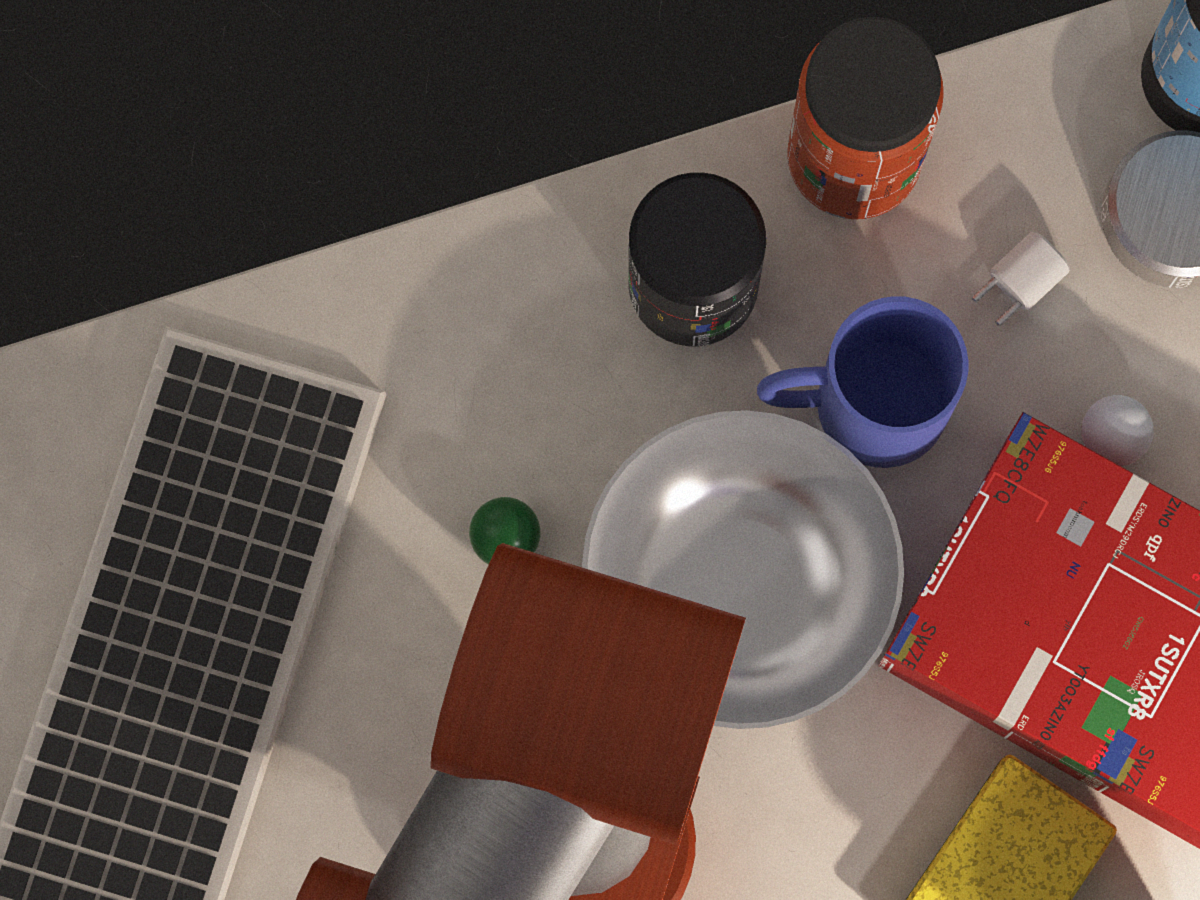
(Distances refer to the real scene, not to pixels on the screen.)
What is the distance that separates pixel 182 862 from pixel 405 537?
0.716 feet

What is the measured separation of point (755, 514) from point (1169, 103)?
330 millimetres

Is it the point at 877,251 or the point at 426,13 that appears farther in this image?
the point at 426,13

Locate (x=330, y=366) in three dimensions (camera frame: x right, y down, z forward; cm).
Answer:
(-15.3, -4.7, 186.0)

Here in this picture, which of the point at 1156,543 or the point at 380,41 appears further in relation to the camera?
the point at 380,41

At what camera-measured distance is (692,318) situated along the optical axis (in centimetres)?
178.7

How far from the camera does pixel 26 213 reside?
8.302 feet

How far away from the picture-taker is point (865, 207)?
6.046ft

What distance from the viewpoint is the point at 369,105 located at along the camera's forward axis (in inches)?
100.18

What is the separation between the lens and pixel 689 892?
71.06 inches

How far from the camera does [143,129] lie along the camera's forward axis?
2.54 m

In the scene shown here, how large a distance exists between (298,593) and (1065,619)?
42.2 cm

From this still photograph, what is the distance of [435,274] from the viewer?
1.87m

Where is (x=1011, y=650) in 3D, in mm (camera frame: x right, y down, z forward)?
(222, 108, 1768)

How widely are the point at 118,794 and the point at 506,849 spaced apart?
568 millimetres

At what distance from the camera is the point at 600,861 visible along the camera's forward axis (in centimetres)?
154.2

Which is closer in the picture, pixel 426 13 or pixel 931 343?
pixel 931 343
